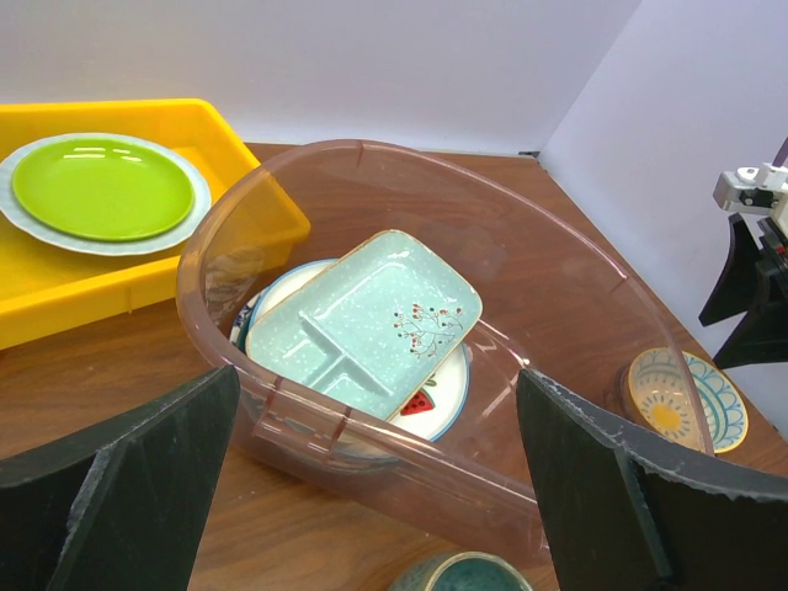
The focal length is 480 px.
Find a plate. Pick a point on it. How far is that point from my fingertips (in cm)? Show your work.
Where the fingertips would meet: pixel (375, 379), depth ≈ 14.8 cm
Plate: pixel (365, 333), depth ≈ 43.9 cm
Forward = object depth − fingertip depth = 43.9 − 14.8 = 29.1 cm
Right of the fingertips ≈ -2.5 cm
Down from the fingertips ≈ 0.6 cm
Total distance = √(forward² + right² + down²) = √(29.1² + (-2.5)² + 0.6²) = 29.2 cm
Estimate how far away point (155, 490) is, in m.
0.098
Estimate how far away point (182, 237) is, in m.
0.464
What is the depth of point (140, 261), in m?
0.455
